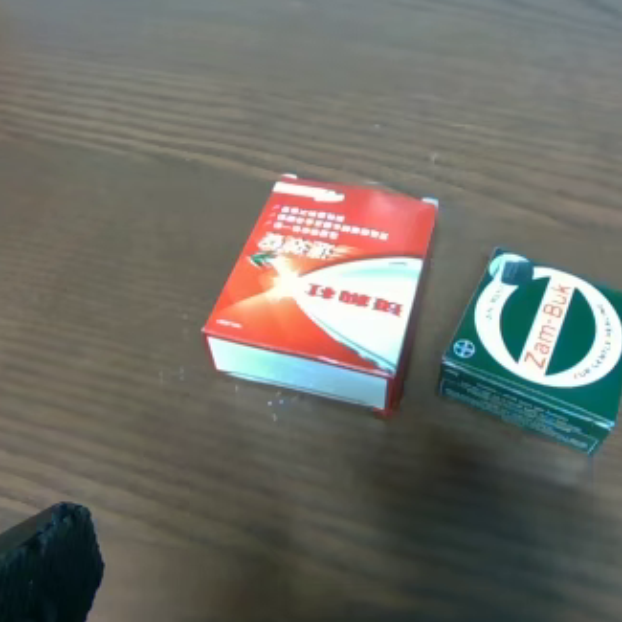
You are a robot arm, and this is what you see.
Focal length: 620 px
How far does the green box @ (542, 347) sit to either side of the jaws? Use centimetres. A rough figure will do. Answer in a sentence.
The lateral move that lines the hand up with the green box @ (542, 347) is 6 centimetres to the right.

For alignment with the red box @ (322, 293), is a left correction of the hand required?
Yep

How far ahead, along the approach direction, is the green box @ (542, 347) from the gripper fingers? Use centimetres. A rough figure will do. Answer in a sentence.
Along the tool axis, the green box @ (542, 347) sits beyond the tool tip by 13 centimetres.

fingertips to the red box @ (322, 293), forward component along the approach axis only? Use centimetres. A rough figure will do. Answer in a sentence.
Along the gripper's pointing direction, the red box @ (322, 293) lies ahead of the fingertips by 14 centimetres.

